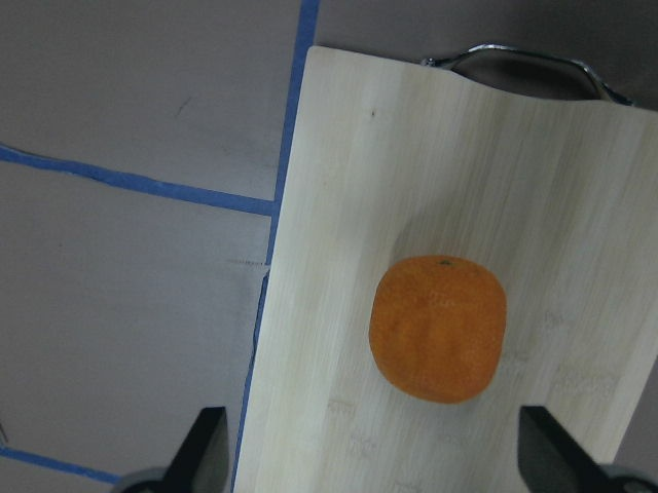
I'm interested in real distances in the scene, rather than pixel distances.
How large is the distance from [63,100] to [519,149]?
0.918 ft

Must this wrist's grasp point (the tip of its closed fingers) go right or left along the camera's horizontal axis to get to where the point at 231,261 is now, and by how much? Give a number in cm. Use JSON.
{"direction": "left", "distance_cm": 7.9}

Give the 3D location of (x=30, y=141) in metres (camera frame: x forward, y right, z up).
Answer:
(0.310, -0.196, 0.070)

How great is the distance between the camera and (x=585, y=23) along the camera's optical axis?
0.843ft

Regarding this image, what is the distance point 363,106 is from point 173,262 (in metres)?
0.16

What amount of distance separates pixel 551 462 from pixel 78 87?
1.043ft

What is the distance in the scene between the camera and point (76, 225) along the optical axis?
1.055ft

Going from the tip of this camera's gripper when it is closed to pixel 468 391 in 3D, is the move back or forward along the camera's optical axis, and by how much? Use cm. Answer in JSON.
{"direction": "forward", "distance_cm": 7.2}

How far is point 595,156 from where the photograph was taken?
266 mm

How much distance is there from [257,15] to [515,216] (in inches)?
7.45

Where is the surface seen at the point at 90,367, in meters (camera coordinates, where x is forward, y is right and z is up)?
(0.349, -0.177, -0.087)

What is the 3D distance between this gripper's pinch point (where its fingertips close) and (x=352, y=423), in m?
0.17

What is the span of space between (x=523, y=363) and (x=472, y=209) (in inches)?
4.13

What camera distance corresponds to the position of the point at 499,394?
0.31m

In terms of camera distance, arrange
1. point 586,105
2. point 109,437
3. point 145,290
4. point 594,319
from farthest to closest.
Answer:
point 109,437 > point 145,290 > point 594,319 > point 586,105

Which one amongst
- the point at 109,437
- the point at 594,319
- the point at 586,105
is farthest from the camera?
the point at 109,437

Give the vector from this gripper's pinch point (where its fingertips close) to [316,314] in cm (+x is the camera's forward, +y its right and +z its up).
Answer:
(14.7, -2.2, 1.5)

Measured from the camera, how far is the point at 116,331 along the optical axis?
0.34m

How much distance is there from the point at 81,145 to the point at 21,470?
0.27 metres

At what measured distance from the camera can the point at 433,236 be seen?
28.6cm

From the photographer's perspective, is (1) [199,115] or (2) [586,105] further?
(1) [199,115]

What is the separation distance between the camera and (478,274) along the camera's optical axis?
24.6cm

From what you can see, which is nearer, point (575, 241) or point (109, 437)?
point (575, 241)

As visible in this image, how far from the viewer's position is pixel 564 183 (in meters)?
0.27

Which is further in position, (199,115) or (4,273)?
(4,273)

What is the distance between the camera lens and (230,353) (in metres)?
0.33

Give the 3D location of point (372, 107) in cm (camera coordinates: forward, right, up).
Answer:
(27.2, 2.3, 8.1)
